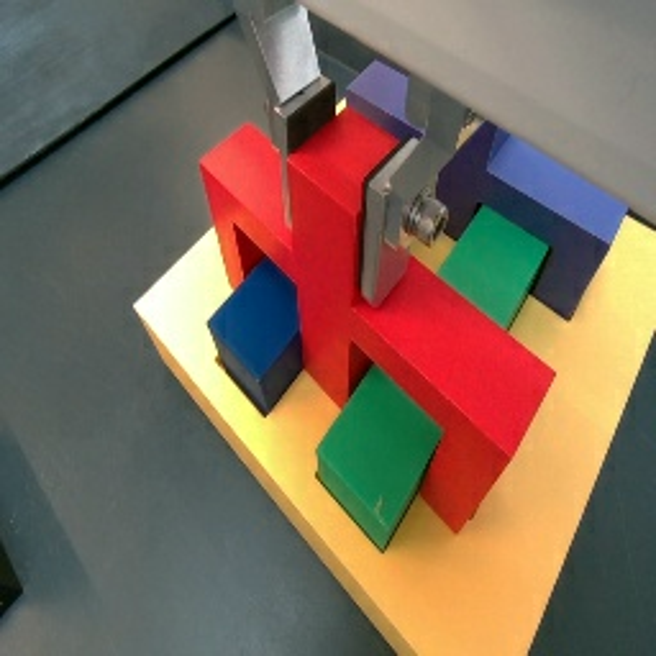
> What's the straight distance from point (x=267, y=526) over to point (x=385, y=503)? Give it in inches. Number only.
4.0
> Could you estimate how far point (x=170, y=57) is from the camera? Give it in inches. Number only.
17.2
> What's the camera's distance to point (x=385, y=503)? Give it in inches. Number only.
6.0
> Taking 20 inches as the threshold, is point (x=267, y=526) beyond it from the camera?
no
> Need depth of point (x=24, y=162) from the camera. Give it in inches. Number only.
14.6
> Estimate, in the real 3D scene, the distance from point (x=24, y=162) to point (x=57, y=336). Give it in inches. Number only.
6.5
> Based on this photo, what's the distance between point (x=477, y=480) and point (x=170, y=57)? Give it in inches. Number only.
17.9
